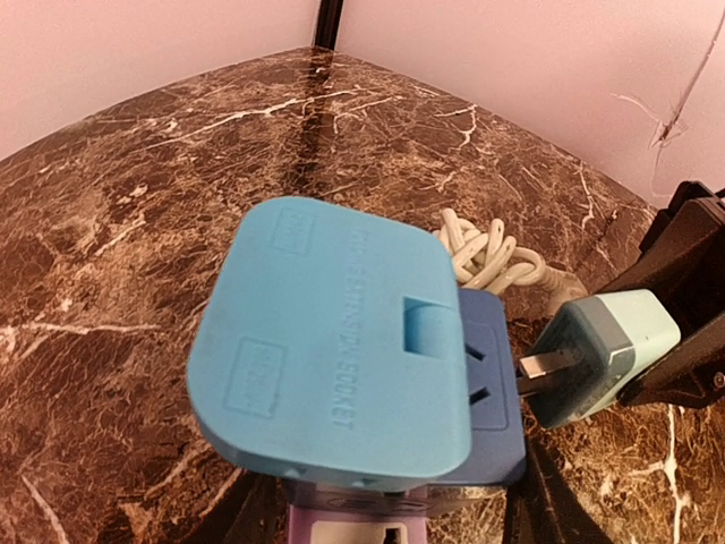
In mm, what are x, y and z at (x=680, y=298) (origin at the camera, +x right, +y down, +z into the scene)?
(154, 12, 137)

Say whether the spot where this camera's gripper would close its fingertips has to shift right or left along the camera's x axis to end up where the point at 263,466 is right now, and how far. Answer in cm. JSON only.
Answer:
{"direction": "left", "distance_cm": 1.8}

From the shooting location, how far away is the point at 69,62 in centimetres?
29.1

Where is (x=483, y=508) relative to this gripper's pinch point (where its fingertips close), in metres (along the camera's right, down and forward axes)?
(0.058, 0.054, 0.058)

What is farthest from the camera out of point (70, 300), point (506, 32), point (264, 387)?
point (506, 32)

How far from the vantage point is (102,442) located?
0.139m

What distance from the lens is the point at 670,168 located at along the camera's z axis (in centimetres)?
44.9

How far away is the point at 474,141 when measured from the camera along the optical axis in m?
0.418

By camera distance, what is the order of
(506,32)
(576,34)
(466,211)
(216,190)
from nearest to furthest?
(216,190)
(466,211)
(576,34)
(506,32)

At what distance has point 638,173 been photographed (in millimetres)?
485

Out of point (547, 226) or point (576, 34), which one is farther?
point (576, 34)

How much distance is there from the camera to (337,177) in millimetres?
308

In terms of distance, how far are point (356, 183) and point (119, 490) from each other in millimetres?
264

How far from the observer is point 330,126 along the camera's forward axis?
370 millimetres

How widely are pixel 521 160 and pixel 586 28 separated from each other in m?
0.264

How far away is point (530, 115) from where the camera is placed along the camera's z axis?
1.776ft

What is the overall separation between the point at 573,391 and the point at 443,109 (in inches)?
17.82

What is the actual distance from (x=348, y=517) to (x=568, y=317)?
9.3cm

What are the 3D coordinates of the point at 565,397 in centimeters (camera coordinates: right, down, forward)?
(6.2, 3.6, 9.8)

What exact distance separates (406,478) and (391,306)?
36 mm

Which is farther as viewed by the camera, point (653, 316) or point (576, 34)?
point (576, 34)

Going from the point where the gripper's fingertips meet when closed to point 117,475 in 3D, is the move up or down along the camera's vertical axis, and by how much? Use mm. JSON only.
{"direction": "down", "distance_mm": 33}

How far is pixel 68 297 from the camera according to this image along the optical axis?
0.184 m

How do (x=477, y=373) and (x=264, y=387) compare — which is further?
(x=477, y=373)

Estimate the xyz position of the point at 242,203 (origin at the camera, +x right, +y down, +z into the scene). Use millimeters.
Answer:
(-78, -50, 266)

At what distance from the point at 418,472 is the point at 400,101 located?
47.0 centimetres

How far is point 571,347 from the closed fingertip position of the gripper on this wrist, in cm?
6.8
